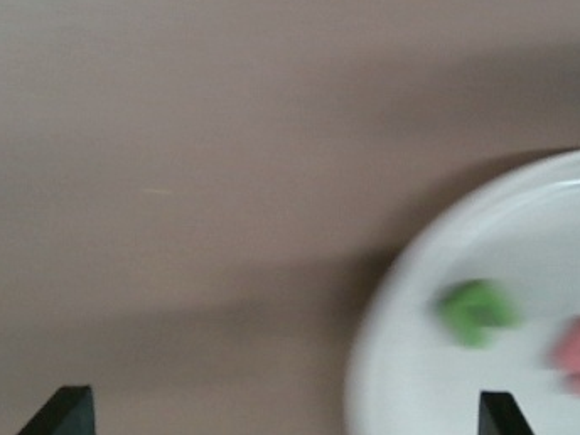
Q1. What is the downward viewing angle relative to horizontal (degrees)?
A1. 72°.

